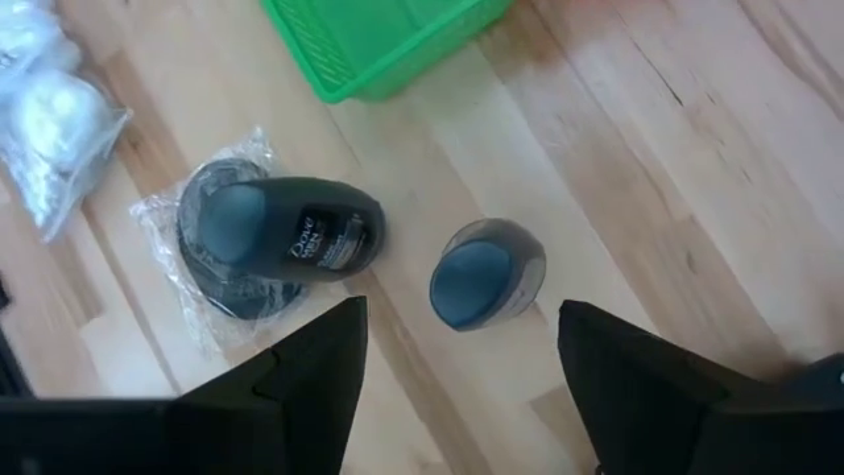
In which lateral direction, left or right, does the green basket at (364, 44) sit relative to the gripper? Answer: Left
Give the fingertip-relative position of the dark bottle at (292, 228), gripper frame. Answer: Left: 5.6 cm, up: 0.7 cm and forward: 4.5 cm
how much further does the gripper need to advance to be level with the green basket at (364, 44) Answer: 16.4 cm
In the wrist camera, up or down from the end effector centerline, how far is the green basket at (364, 44)? Answer: Up: 7.4 cm
